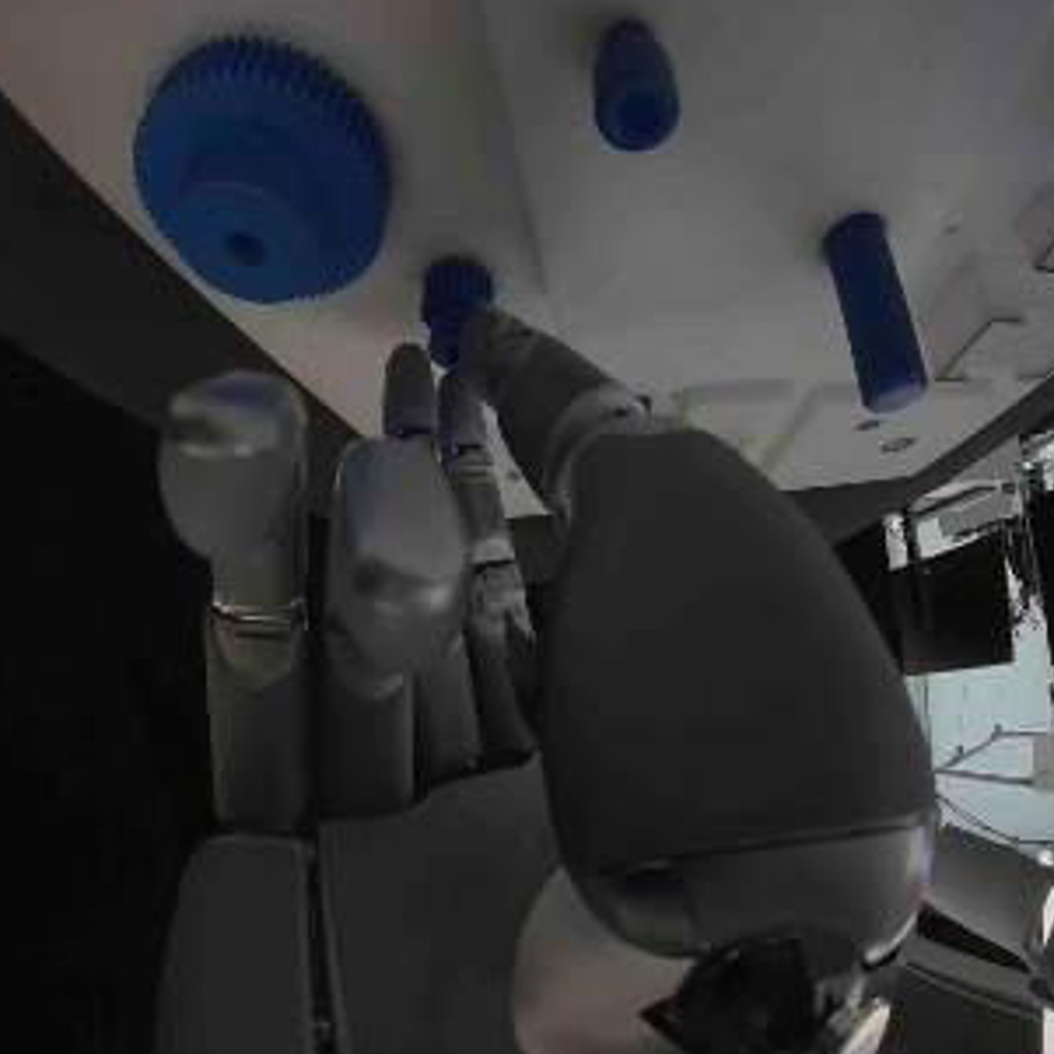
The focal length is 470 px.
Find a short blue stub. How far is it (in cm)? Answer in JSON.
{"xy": [639, 82], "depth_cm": 5.7}
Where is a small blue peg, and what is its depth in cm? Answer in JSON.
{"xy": [456, 295], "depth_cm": 12.5}
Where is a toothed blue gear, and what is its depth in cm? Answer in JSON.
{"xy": [264, 162], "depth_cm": 7.1}
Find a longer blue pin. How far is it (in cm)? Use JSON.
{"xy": [873, 309], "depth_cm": 8.9}
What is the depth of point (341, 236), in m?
0.096
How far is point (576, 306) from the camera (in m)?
0.127
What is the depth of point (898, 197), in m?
0.086
